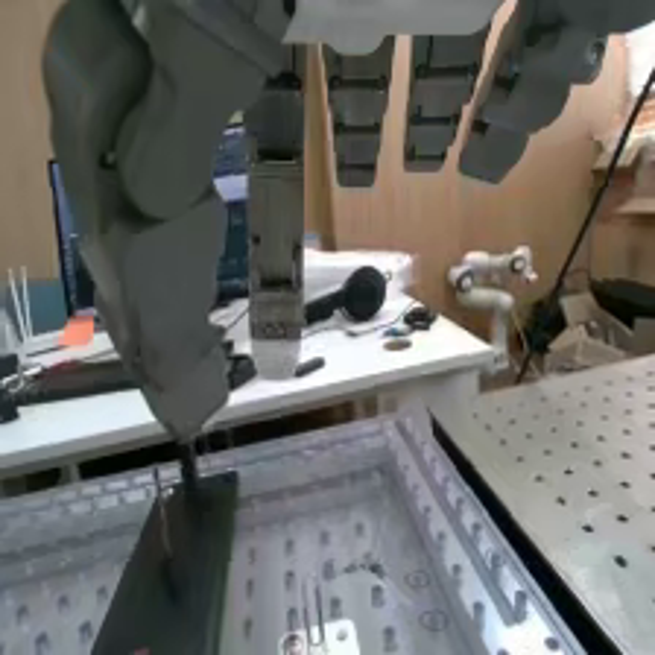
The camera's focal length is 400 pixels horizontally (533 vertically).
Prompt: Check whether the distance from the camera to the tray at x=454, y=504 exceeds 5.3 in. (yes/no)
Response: Yes.

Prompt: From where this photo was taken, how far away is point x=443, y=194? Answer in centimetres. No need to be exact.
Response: 266

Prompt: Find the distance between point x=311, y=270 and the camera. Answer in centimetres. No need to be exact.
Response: 108

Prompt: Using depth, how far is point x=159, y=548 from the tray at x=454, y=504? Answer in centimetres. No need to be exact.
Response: 21

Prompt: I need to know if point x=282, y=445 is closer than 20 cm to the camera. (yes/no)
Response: No.

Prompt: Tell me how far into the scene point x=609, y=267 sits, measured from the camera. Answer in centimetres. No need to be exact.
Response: 276

